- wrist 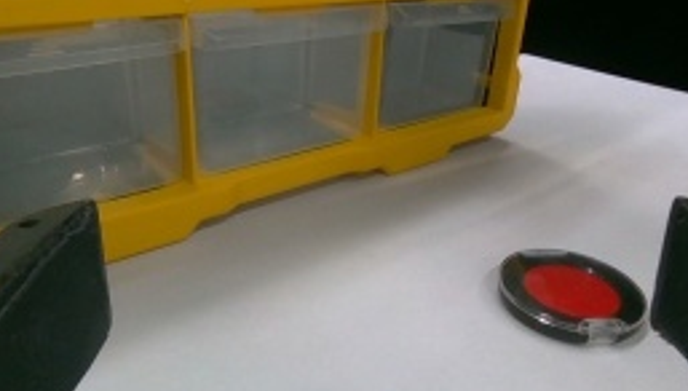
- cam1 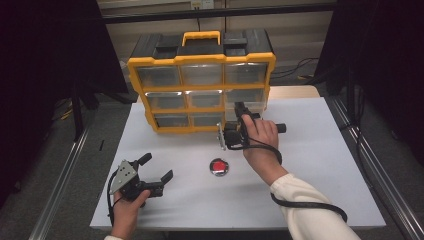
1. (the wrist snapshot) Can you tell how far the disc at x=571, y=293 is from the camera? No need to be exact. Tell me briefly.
Estimated at 255 millimeters.
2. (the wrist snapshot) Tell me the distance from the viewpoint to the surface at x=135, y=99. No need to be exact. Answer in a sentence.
That's 260 millimeters.
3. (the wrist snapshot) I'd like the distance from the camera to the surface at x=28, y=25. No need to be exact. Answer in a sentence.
It's 204 millimeters away.
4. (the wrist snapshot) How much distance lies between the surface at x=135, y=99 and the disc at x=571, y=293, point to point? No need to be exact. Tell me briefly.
Close to 211 millimeters.
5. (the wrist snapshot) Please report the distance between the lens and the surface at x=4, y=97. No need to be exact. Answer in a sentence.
I'd say 222 millimeters.
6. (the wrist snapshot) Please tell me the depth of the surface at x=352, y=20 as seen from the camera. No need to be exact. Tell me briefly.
307 millimeters or so.
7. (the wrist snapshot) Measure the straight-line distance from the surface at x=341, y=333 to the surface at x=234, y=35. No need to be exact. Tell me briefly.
About 142 millimeters.
